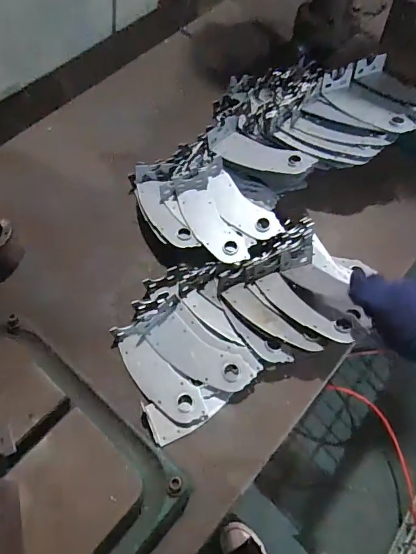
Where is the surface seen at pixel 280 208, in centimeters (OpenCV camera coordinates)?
(14.2, -13.4, 83.1)

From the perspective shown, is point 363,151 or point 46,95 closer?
point 363,151

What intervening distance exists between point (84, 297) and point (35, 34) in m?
0.929

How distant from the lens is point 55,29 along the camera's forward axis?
1239 millimetres

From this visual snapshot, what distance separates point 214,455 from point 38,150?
674 millimetres

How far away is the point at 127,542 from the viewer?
0.498 meters

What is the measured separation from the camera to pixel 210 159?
75.4 centimetres

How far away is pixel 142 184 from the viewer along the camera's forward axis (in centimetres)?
76.2

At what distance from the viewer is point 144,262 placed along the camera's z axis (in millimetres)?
735

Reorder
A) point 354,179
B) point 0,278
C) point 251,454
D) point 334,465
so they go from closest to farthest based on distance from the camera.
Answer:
point 251,454
point 0,278
point 354,179
point 334,465

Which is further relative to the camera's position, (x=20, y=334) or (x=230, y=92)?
(x=230, y=92)

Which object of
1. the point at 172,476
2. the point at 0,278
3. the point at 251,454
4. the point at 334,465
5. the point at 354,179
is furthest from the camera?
the point at 334,465

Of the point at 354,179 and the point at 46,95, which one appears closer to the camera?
the point at 354,179

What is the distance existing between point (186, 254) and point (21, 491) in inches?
16.09

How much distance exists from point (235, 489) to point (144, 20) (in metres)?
1.426

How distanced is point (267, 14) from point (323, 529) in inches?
54.52

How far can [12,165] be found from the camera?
83.1 centimetres

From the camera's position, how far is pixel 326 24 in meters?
0.915

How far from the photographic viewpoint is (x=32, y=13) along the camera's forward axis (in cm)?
117.5

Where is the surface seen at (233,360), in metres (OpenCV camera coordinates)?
(0.037, 0.123, 0.622)

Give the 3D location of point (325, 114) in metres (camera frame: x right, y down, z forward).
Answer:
(0.205, -0.285, 0.741)

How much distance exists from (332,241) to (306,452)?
78.5cm

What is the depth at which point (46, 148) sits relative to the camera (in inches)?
34.03
